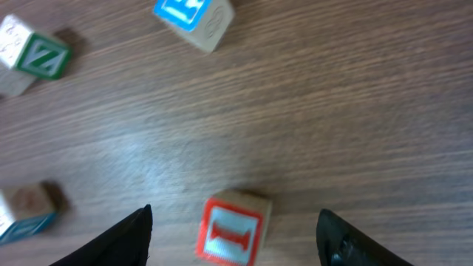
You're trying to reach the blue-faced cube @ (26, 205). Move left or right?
left
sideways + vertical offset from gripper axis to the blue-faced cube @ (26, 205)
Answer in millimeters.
145 left and 45 down
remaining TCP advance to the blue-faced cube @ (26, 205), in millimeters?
57
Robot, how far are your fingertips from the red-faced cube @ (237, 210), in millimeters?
20
